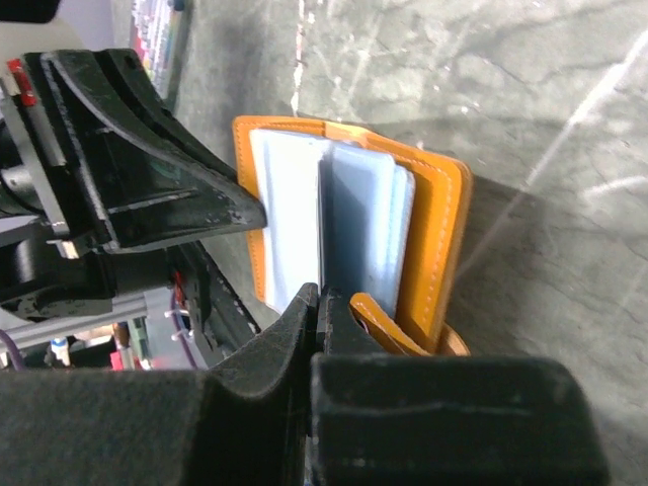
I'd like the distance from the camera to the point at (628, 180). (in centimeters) 9.0
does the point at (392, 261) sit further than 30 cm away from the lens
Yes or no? no
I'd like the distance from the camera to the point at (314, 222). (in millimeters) 174
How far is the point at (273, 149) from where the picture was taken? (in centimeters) 19.7
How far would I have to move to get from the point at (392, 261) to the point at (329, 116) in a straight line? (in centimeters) 8.1
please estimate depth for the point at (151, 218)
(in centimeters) 23.6
